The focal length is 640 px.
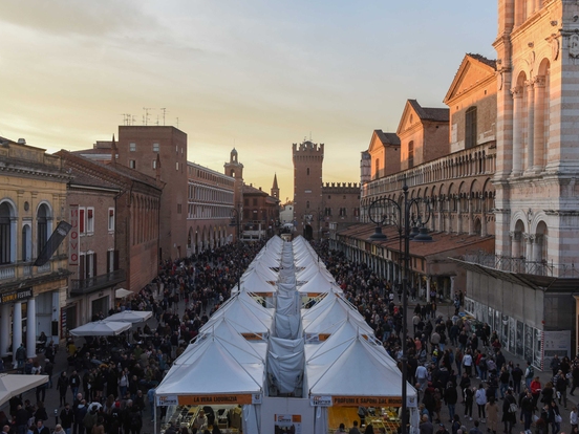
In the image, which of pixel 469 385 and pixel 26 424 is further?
pixel 469 385

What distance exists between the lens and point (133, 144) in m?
65.7

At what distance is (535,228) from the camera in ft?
82.4

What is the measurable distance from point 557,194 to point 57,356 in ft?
65.2

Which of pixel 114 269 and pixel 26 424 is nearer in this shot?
pixel 26 424

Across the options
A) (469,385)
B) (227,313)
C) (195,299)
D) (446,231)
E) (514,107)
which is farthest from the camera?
(446,231)

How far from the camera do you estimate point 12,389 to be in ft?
48.1

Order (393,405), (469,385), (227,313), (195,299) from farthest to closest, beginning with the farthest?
1. (195,299)
2. (227,313)
3. (469,385)
4. (393,405)

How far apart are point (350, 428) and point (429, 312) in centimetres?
1870

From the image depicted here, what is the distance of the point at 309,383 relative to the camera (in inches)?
583

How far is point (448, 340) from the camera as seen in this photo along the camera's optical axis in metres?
27.7

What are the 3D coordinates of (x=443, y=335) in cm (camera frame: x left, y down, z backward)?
(-590, 457, -2474)

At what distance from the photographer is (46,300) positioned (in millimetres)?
27393

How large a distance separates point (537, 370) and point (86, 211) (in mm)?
21712

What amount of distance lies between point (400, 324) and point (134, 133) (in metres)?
45.6

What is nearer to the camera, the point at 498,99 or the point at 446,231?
the point at 498,99

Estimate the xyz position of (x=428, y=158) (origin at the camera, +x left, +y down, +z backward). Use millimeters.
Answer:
(-13961, -5847, -64745)

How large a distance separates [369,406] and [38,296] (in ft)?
58.1

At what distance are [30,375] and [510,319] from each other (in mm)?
18078

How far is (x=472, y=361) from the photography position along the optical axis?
21598mm

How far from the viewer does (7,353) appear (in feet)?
78.3

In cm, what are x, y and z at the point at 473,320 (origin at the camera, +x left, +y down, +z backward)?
(-817, 459, -2861)

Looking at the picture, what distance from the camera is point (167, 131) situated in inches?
2569
